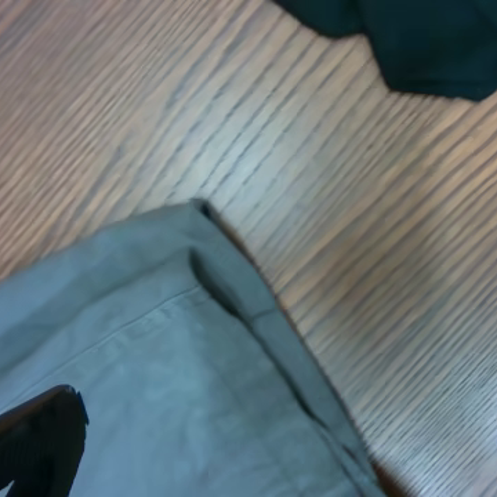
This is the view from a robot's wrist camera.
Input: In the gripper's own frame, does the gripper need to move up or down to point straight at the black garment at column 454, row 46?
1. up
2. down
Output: 1.
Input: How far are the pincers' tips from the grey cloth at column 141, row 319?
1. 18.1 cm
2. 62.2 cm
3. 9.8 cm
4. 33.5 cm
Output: 1.
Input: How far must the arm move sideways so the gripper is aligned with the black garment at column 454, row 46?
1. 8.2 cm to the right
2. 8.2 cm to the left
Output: 1.
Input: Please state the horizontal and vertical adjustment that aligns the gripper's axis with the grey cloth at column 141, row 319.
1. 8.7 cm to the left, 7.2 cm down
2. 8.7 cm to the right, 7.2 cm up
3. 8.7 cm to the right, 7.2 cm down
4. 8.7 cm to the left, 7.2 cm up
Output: 1.
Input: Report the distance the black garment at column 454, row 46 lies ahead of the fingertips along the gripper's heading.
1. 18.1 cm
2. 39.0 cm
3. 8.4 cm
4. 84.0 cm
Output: 1.
